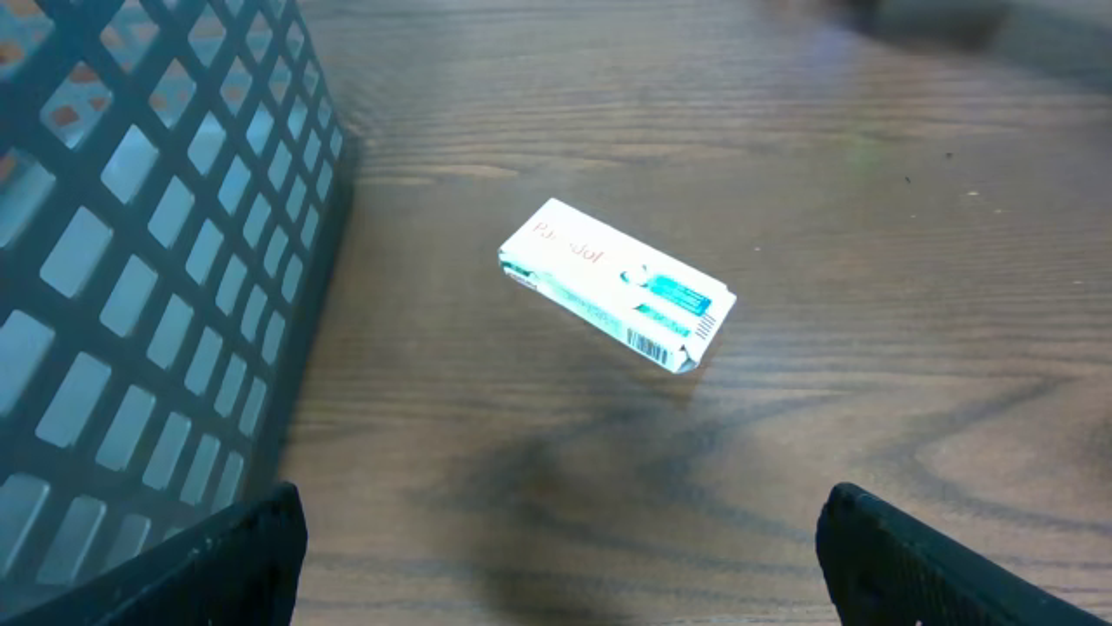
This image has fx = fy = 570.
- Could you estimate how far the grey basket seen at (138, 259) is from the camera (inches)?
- 7 inches
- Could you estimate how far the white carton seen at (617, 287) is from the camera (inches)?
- 12 inches
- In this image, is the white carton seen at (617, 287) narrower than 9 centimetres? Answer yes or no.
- yes
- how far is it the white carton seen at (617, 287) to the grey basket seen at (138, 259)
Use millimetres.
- 211 millimetres
